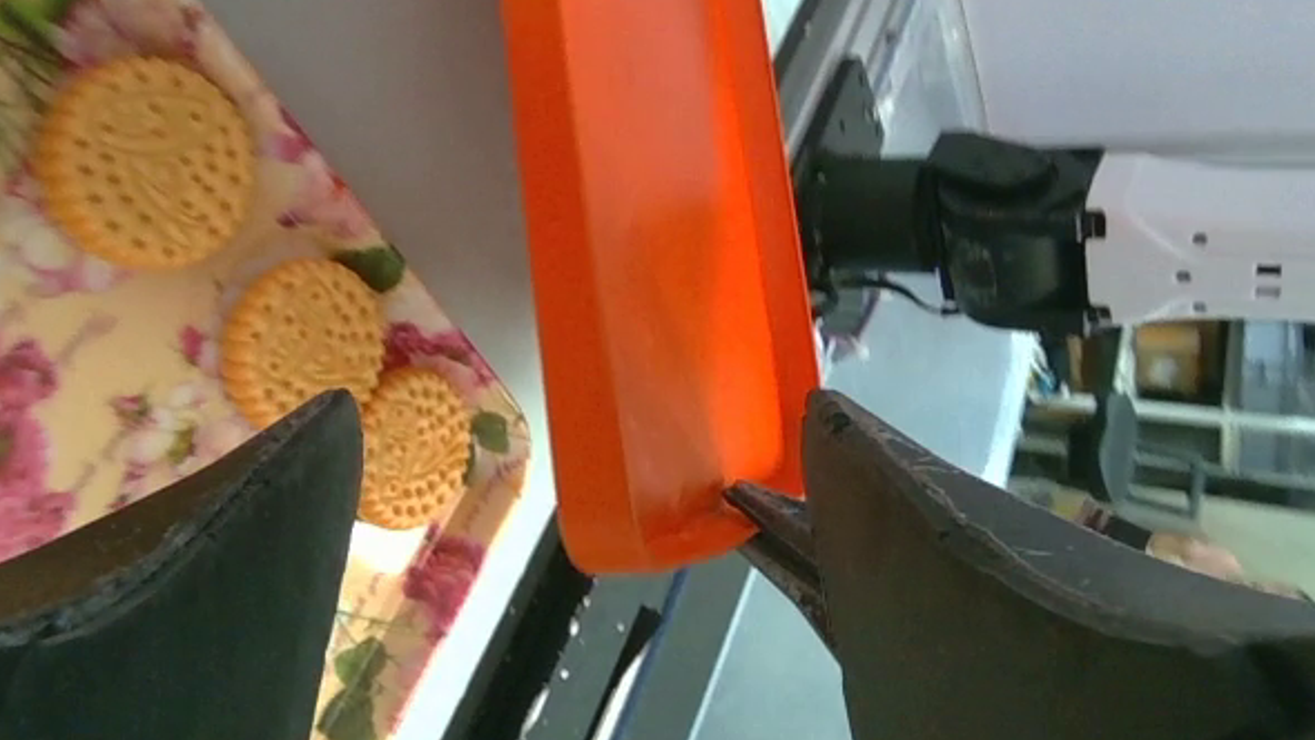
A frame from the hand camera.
If this photo were mirrored left to right, would the part of the floral tray at [50, 411] end up on the left half? no
To slide the floral tray at [50, 411] to the horizontal centre of the photo, which way should it move, right or left? right
Pushing it away from the image centre, which direction does the round golden cookie at [141, 148] go: right or left? left
